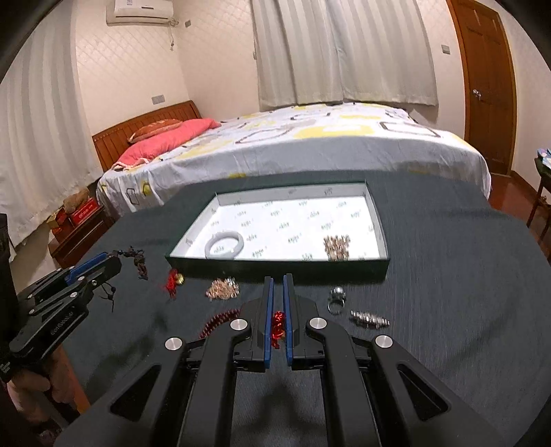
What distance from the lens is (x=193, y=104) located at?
6.479ft

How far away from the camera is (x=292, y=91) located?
163.0 centimetres

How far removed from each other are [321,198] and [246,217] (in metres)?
0.153

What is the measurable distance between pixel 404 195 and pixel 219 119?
7.325 feet

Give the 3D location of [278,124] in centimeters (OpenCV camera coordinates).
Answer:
(-0.4, -52.1, 95.0)

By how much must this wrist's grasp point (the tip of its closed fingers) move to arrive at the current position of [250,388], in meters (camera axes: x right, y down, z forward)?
(-0.028, 0.116, 0.032)

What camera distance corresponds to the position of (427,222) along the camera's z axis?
294 mm

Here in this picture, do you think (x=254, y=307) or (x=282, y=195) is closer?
(x=254, y=307)

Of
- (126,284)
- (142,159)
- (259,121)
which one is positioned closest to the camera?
(126,284)

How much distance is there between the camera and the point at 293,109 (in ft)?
5.220

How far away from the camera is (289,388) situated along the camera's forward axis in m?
0.157

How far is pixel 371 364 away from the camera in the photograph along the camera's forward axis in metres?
0.061

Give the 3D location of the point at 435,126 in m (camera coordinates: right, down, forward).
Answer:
(1.462, -0.976, 1.384)

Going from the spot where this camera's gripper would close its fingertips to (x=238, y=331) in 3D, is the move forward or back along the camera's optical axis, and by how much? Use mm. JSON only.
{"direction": "back", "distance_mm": 57}

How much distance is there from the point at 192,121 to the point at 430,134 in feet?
5.536

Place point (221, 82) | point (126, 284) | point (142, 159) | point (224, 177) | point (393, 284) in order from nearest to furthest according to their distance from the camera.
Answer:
point (393, 284) → point (126, 284) → point (224, 177) → point (142, 159) → point (221, 82)

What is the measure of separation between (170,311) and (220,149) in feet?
2.141

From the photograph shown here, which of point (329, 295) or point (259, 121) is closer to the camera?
point (329, 295)

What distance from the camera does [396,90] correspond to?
4.198 ft

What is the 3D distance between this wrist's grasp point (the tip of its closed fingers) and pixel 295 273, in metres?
0.130

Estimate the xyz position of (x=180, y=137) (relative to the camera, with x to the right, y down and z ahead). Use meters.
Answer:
(-0.713, -0.679, 1.303)

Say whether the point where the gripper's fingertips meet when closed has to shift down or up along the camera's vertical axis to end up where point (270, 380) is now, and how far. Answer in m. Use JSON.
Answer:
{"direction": "down", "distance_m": 0.108}

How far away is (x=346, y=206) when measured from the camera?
0.373 metres

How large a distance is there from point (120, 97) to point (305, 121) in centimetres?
166.8

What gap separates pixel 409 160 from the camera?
18.96 inches

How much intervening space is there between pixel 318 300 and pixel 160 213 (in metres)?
0.492

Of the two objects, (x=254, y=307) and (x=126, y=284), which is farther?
(x=126, y=284)
